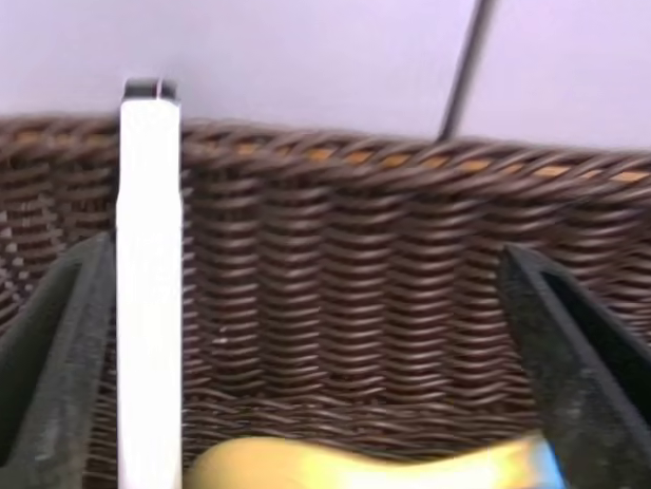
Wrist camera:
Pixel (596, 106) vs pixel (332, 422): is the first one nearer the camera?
Yes
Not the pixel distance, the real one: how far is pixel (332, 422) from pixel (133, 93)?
Approx. 12.8 centimetres
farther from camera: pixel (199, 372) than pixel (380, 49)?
Yes
